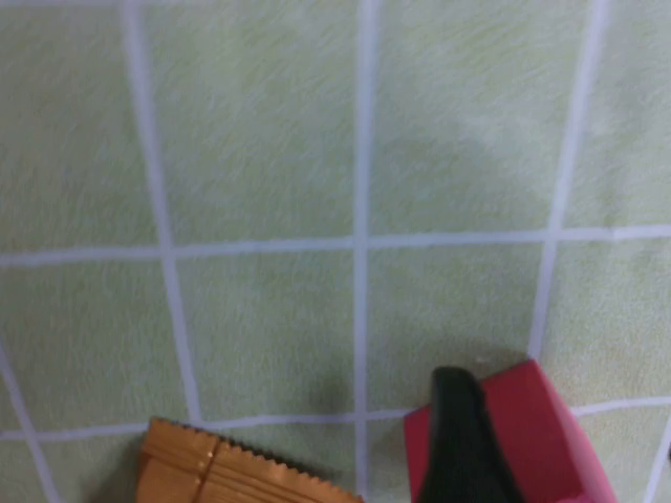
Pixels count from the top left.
Depth of the brown packet at (242, 473) from the viewer in inches? -> It's about 6.2 inches away.
In this picture, how far from the camera is pixel (483, 428) in inches? -> 3.6 inches or so.
Is the camera more than 3 inches away from pixel (219, 202)? -> yes
Depth estimate for the red snack block at (545, 430), please. In inches, please. -> It's 5.1 inches away.
